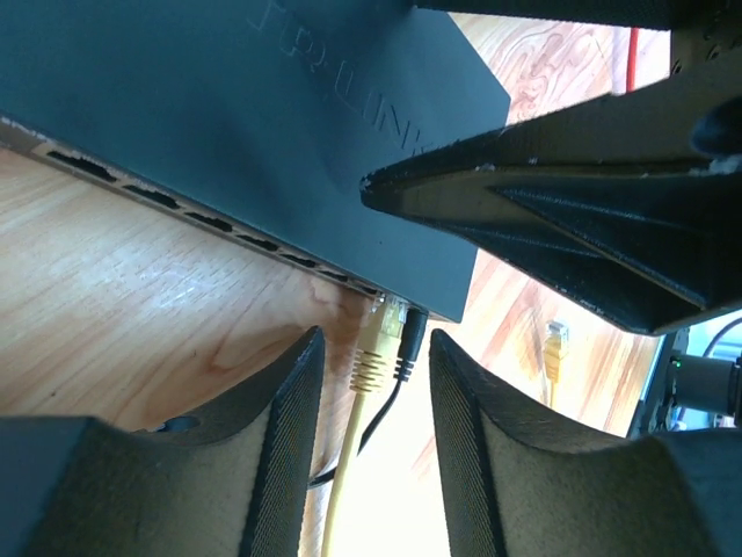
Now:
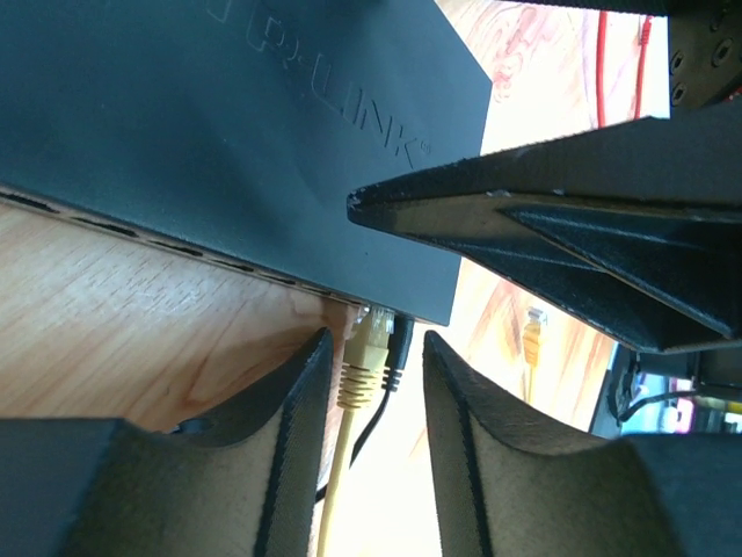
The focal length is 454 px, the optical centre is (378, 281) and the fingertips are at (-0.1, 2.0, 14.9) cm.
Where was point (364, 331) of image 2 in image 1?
[378, 319]
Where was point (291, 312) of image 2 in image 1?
[311, 297]
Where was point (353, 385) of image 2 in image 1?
[365, 370]
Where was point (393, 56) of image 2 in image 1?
[412, 67]
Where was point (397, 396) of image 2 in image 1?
[407, 388]
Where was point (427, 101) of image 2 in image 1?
[444, 110]
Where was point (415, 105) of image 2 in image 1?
[432, 112]
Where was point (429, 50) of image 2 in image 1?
[447, 65]
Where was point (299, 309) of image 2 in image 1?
[319, 295]
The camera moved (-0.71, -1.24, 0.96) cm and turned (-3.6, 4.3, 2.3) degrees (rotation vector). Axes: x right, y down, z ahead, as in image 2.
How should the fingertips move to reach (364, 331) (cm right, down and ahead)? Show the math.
Same point in image 1: (378, 319)
Lens distortion: small
Without the rotation = (378, 319) rotated by (3.6, -4.3, -2.3) degrees = (345, 291)
Parallax in y = 291 − 331 = -40 px
Pixels from centre = 291 − 281 = 10 px
Depth = (focal length × move down − pixels from centre × move ahead) ÷ parallax = (454 × (-1.24) − 10 × 0.96) ÷ (-40) = (-562.96 − 9.6) ÷ (-40) = -572.56 ÷ (-40) = 14.3 cm
Right of the camera = (x − centre x) × depth ÷ focal length = (364 − 378) × 14.3 ÷ 454 = -0.4 cm
Down from the camera = (y − centre y) × depth ÷ focal length = (331 − 281) × 14.3 ÷ 454 = 1.6 cm
From the fingertips = (right, down, depth) − fingertips = (-0.4, 1.6, 14.3) − (-0.1, 2.0, 14.9) = (-0.3, -0.4, -0.6) cm
Would closing now pinch that exact spot? yes
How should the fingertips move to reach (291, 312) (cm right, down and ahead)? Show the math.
Same point in image 1: (311, 297)
Lens distortion: small
Without the rotation = (311, 297) rotated by (3.6, -4.3, -2.3) degrees = (276, 272)
Parallax in y = 272 − 312 = -40 px
Pixels from centre = 272 − 281 = -9 px
Depth = (focal length × move down − pixels from centre × move ahead) ÷ parallax = (454 × (-1.24) − (-9) × 0.96) ÷ (-40) = (-562.96 − (-8.64)) ÷ (-40) = -554.32 ÷ (-40) = 13.9 cm
Right of the camera = (x − centre x) × depth ÷ focal length = (291 − 378) × 13.9 ÷ 454 = -2.7 cm
Down from the camera = (y − centre y) × depth ÷ focal length = (312 − 281) × 13.9 ÷ 454 = 0.9 cm
From the fingertips = (right, down, depth) − fingertips = (-2.7, 0.9, 13.9) − (-0.1, 2.0, 14.9) = (-2.6, -1.1, -1.0) cm
Would closing now pinch that exact spot? maybe
